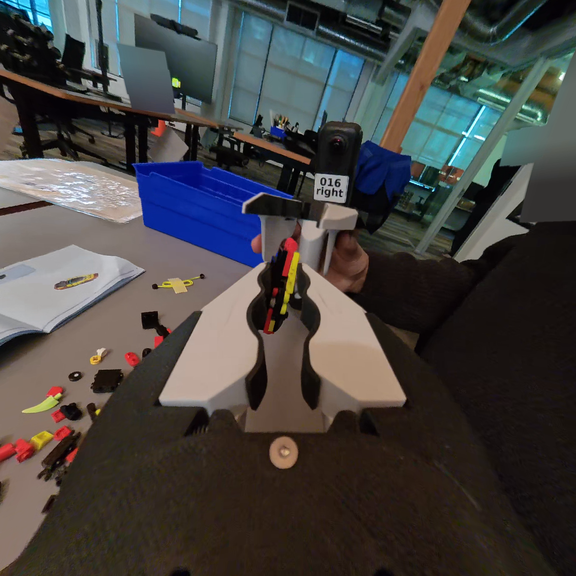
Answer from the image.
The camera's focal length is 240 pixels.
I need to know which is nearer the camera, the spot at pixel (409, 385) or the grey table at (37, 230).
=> The spot at pixel (409, 385)
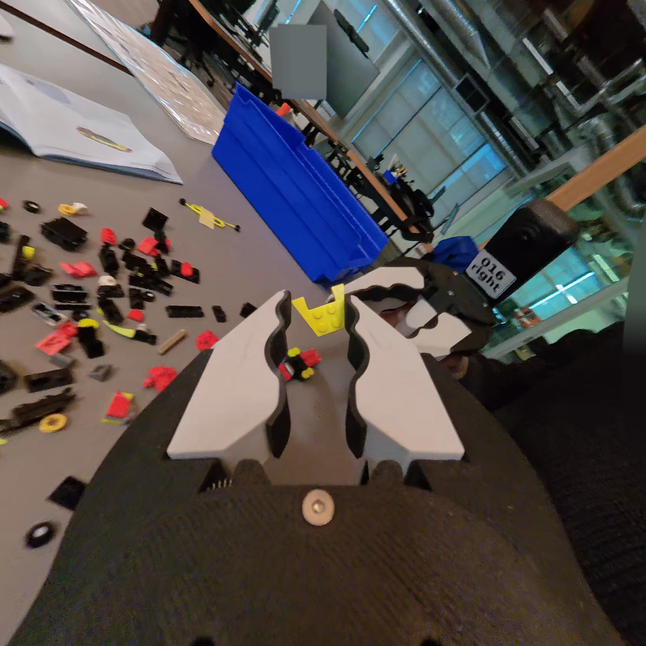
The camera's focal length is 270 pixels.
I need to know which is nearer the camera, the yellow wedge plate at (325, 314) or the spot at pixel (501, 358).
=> The yellow wedge plate at (325, 314)
